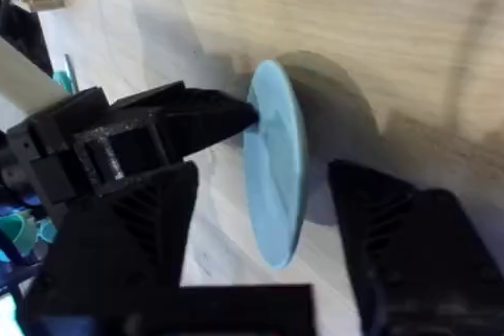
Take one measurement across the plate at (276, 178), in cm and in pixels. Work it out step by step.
True span ≈ 10.8 cm
Edge pixels: (275, 61), (275, 267)
Apparent span = 267 - 61 = 206 px
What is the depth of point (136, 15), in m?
0.35
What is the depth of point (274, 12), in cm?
21.3
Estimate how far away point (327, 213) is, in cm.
23.6
